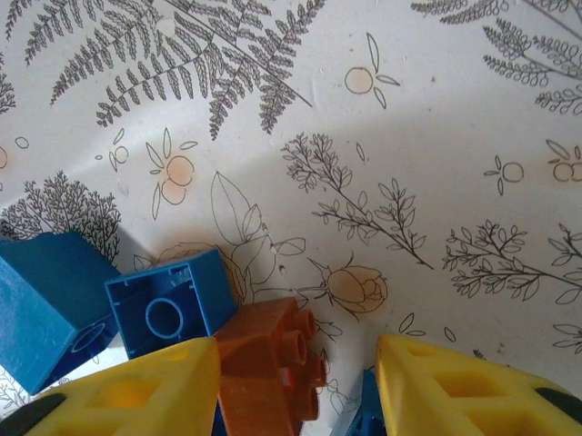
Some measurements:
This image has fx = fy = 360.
In this image, the depth of the orange-brown lego @ column 268, row 365 is roughly 8.9 cm.
The lateral shift required before the jaws line up with the orange-brown lego @ column 268, row 365 is 0.8 cm to the left.
